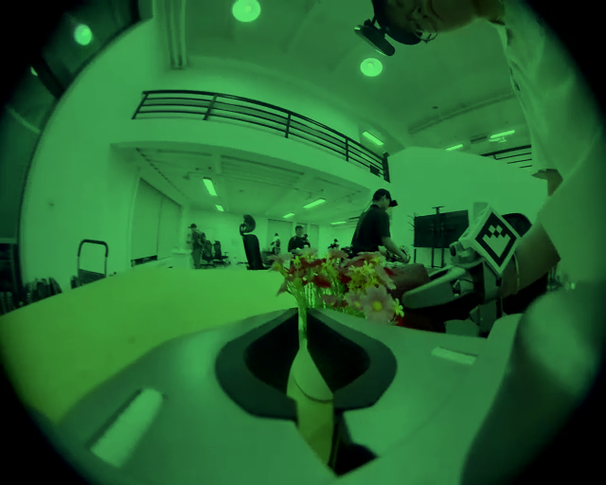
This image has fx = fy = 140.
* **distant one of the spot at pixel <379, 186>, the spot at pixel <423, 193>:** The spot at pixel <379, 186>
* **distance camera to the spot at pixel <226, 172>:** 3.09m
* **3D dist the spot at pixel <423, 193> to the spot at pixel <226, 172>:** 4.81m
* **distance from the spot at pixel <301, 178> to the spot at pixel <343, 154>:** 1.20m
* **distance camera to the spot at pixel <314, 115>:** 2.89m
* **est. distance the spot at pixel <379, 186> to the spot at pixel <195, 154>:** 4.35m
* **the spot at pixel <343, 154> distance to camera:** 3.12m
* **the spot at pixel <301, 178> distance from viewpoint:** 3.34m
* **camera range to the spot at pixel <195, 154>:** 2.25m
